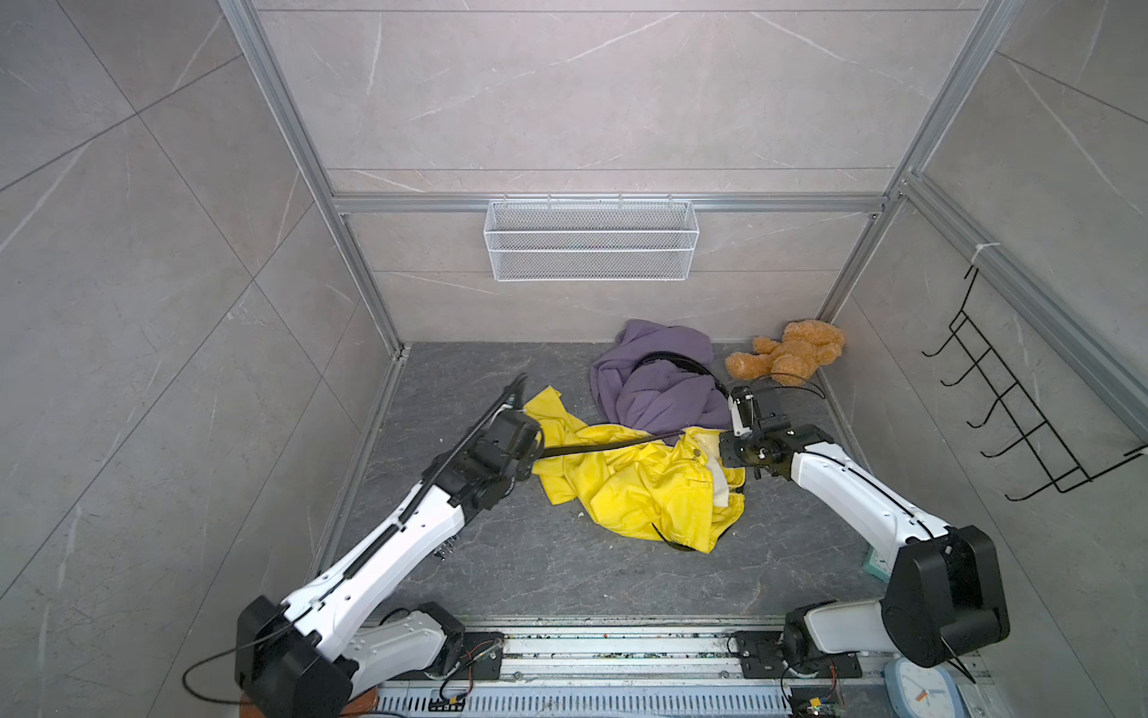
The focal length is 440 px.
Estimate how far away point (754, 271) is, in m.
1.085
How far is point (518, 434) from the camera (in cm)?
58.5
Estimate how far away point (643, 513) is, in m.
0.875
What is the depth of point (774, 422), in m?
0.683
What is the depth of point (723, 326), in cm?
123.1
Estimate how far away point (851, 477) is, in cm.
53.6
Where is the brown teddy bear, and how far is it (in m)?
(805, 347), 1.109 m
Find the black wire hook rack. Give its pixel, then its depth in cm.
(968, 340), 78.6 cm
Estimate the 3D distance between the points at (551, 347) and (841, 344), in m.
0.767
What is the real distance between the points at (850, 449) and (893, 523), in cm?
68.5
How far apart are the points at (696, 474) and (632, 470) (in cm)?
13.1
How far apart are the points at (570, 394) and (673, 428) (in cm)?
29.1
